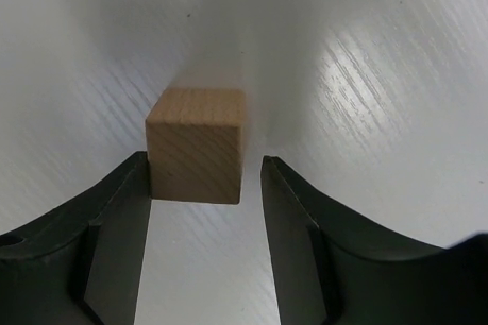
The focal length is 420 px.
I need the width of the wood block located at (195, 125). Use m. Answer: 0.031 metres
